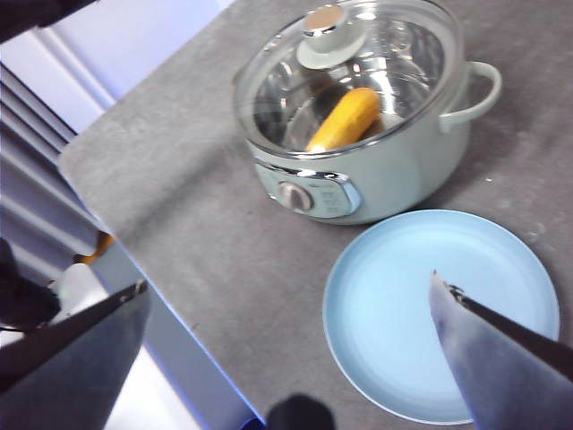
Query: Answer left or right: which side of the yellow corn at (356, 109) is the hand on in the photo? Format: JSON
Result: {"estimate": "left"}
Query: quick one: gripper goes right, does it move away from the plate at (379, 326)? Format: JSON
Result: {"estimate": false}
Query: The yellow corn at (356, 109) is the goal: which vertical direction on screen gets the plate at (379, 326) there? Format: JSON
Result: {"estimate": "up"}
